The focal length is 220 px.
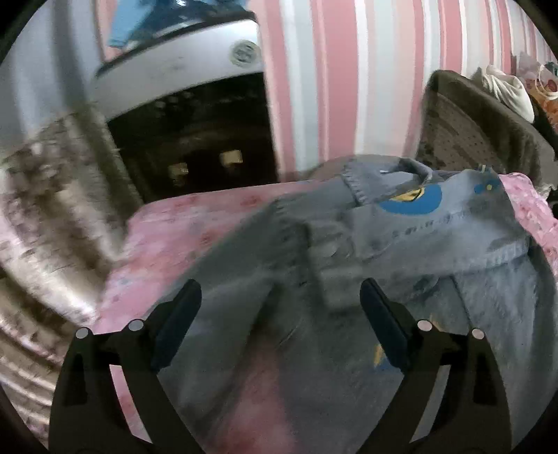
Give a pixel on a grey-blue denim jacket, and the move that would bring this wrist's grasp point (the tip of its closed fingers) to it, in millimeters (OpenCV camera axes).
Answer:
[401, 238], offset (133, -20, 76)

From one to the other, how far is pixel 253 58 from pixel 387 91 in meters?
0.565

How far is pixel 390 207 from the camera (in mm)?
221

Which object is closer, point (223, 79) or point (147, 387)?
point (147, 387)

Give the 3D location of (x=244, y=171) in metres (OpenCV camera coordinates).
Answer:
(-0.079, -0.121, 0.483)

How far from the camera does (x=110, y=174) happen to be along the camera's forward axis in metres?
0.456

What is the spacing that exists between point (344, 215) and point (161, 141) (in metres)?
0.377

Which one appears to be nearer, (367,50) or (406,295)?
(406,295)

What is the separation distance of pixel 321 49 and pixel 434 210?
60.1 centimetres

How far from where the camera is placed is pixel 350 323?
0.160 metres

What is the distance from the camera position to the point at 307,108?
64.4 cm

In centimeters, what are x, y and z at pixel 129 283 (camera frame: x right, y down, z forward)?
(-19.4, 7.7, 22.4)

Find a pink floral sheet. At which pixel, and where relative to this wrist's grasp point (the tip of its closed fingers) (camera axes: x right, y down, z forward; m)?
(181, 224), offset (-0.141, -0.035, 0.162)

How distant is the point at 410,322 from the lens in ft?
0.227

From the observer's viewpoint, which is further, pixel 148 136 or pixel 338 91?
pixel 338 91

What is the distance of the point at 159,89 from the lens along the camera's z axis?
28.9 centimetres

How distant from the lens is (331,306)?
0.551ft

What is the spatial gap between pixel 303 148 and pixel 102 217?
68.1 centimetres

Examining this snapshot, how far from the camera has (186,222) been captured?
294mm
